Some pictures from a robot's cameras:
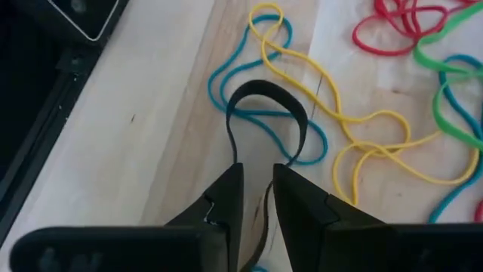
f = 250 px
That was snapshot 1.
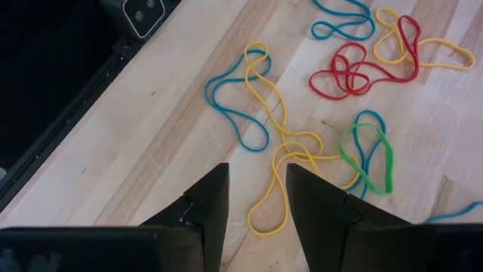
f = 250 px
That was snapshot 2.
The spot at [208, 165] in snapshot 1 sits 5.7 inches from the camera.
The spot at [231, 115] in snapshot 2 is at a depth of 9.3 inches.
